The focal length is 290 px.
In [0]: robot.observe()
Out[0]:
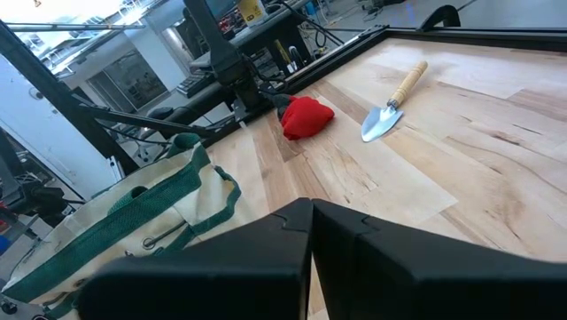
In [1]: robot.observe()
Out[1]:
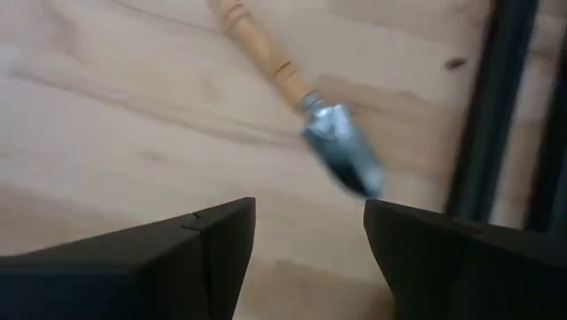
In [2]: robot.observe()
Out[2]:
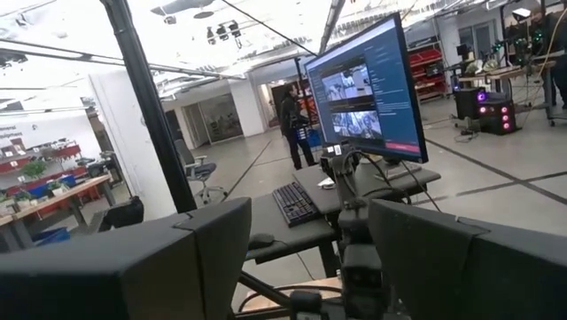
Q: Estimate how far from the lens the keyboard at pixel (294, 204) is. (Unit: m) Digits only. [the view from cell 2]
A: 1.26
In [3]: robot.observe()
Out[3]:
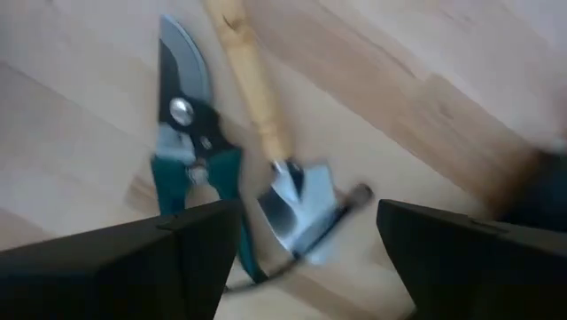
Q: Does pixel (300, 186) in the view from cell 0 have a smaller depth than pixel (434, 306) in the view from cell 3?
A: no
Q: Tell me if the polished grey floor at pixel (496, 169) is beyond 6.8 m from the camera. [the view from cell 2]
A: no
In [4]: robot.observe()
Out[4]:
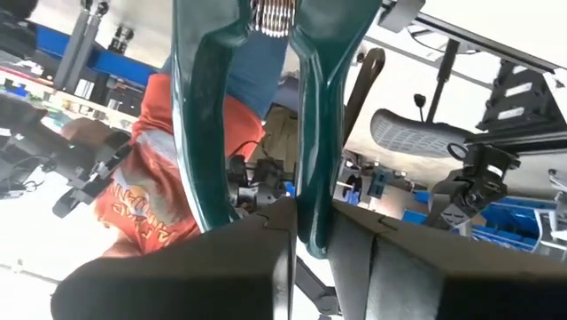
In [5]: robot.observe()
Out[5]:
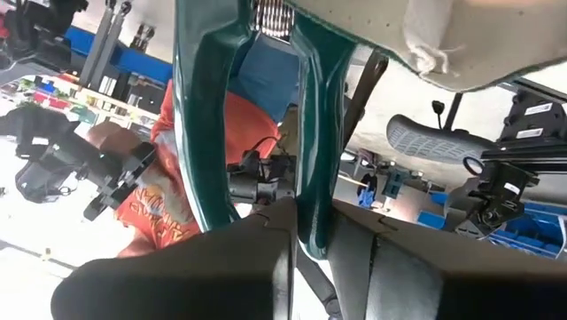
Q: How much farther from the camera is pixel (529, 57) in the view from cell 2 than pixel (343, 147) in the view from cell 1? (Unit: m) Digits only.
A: 4.16
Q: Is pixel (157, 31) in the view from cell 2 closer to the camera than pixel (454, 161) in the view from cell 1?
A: no
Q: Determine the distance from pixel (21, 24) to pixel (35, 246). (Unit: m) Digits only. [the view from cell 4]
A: 3.30
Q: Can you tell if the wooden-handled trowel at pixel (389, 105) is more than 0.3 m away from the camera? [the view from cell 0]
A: yes
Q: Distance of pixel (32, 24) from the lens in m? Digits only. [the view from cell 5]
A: 0.55
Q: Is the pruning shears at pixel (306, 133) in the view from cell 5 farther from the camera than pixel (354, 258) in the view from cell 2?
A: no
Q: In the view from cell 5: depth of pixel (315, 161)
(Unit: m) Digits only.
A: 0.09
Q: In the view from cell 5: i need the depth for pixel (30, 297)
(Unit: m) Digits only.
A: 2.67
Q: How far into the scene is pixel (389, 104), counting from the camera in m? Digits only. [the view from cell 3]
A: 0.17
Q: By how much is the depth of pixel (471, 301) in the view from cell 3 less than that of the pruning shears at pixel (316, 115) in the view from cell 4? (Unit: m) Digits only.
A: 0.02
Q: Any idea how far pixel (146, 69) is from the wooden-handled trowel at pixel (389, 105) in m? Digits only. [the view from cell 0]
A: 5.11
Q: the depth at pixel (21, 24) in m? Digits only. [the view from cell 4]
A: 0.53
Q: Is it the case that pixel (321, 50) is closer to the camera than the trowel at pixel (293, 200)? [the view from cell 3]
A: yes
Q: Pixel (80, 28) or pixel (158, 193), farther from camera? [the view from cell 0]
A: pixel (80, 28)
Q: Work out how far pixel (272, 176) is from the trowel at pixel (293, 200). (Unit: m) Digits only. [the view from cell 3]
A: 0.02
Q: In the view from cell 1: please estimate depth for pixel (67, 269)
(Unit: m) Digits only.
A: 0.04
